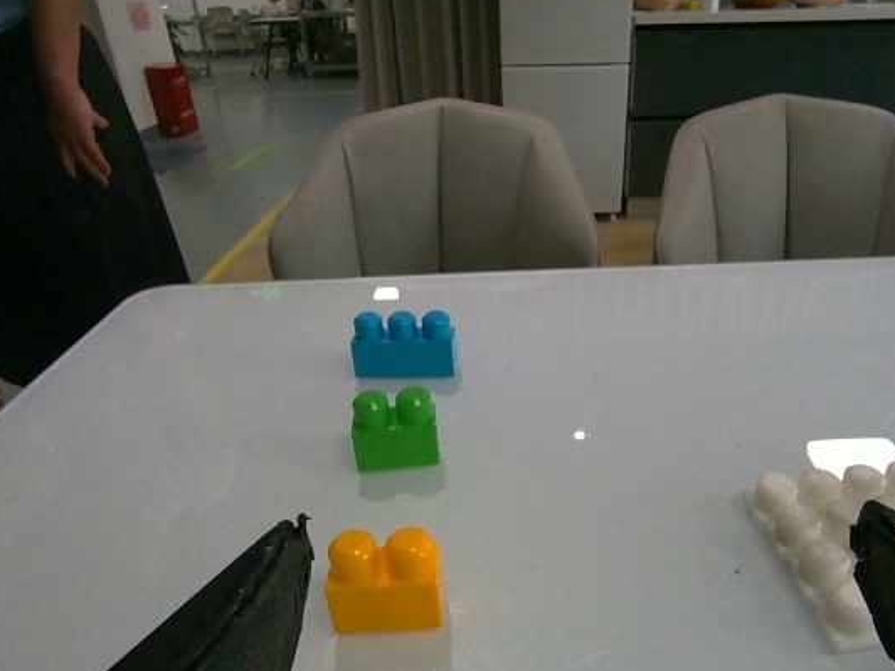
- how wide would u say the yellow block is
(Unit: inches) Just the number.
= 2.5
